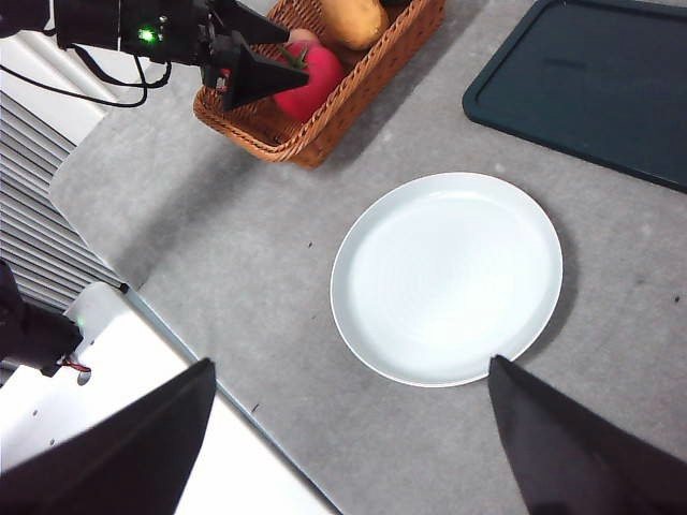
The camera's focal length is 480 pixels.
> Say the depth of the spot at (103, 226).
635 millimeters
> What distance separates the spot at (329, 323) from the camera?
427 millimeters
> distance the spot at (434, 332) and the spot at (453, 56)
301 millimeters
> I'd like the distance from the camera to the spot at (453, 56).
508 millimeters
> How much further from the lens than the spot at (574, 224) is the spot at (423, 56)?
153 millimeters
